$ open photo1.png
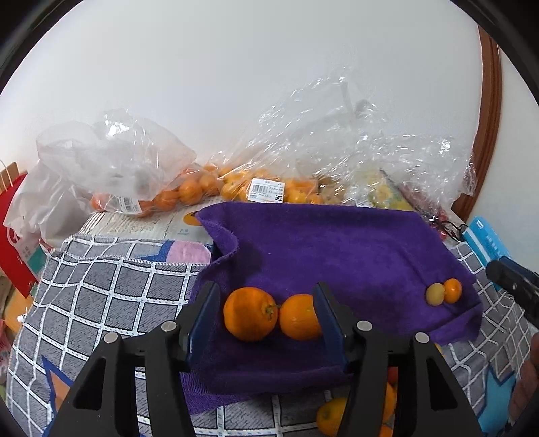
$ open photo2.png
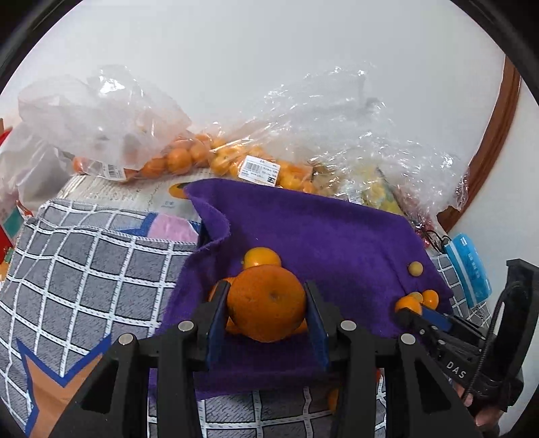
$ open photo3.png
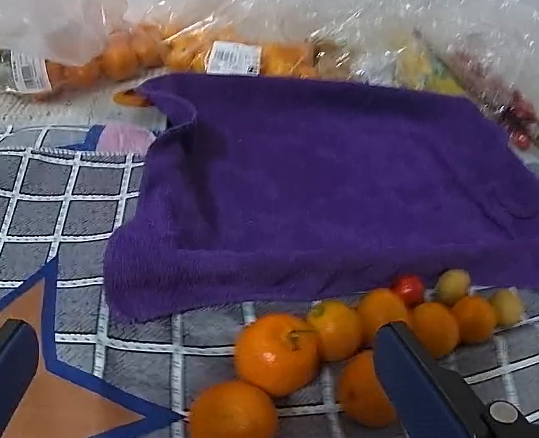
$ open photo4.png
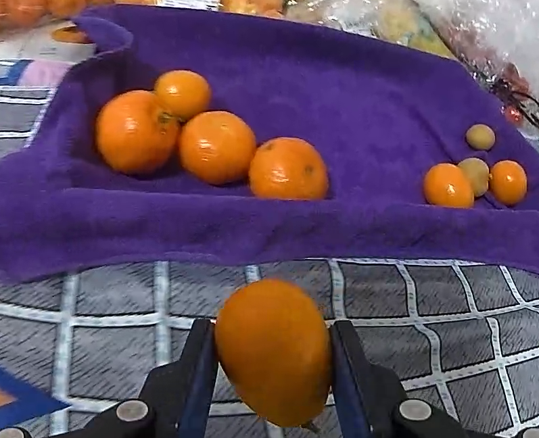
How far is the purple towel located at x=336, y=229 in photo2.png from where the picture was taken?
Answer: Approx. 28.0 cm.
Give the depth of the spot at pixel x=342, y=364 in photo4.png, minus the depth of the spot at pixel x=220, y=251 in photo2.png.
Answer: -8.4 cm.
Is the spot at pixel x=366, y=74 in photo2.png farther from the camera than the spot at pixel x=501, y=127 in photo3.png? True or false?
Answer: False.
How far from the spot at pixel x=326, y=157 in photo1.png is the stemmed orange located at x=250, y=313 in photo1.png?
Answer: Approx. 28.4 cm.
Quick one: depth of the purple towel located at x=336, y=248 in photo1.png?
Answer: Approx. 25.6 cm.
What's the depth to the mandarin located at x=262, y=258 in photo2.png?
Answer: Approx. 17.9 cm.
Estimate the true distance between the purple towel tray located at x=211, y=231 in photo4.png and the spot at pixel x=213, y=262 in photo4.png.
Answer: Approx. 1.8 cm.
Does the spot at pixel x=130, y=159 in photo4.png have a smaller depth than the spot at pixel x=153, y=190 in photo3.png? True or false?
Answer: True.
